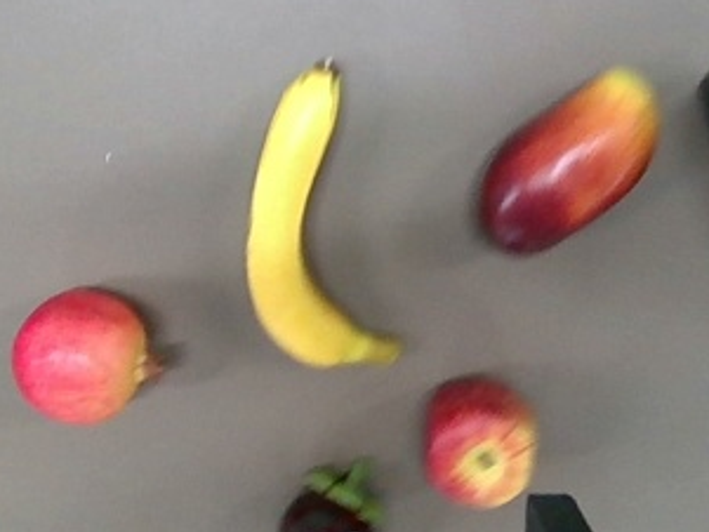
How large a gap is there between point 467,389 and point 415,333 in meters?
0.049

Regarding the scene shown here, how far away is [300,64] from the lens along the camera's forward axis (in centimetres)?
53.4

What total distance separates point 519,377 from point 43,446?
0.315 m

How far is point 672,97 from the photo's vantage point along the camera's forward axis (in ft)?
1.790

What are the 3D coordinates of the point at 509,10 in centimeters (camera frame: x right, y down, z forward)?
(9.1, -15.0, 52.7)

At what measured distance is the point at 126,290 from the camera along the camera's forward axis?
0.576 metres

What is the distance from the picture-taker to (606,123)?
49.8cm

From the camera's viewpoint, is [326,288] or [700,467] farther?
[700,467]

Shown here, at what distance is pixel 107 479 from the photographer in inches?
24.30

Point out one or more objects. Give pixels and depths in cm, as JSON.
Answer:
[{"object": "banana", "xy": [295, 222], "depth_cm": 53.6}]

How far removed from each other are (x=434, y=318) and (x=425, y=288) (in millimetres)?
21

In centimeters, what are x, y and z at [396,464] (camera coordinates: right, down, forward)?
(2.7, 12.9, 61.8)

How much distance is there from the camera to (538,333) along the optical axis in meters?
0.590

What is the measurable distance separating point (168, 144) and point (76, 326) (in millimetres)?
120

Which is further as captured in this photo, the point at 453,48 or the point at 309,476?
the point at 309,476

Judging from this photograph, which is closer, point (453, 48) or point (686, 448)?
point (453, 48)

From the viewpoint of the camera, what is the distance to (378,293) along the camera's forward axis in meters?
0.581

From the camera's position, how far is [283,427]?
60.8cm
